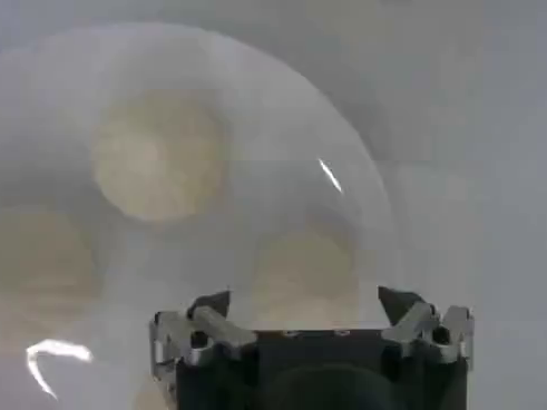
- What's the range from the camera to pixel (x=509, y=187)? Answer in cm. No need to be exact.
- 32 centimeters
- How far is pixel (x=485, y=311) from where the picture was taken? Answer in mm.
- 302 millimeters
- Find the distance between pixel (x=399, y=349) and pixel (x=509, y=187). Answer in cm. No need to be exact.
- 27 centimeters
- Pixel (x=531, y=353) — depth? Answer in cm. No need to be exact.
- 31 centimeters
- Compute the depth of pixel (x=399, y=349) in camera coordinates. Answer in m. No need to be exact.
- 0.12 meters
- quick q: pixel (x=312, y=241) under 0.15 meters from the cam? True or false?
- false
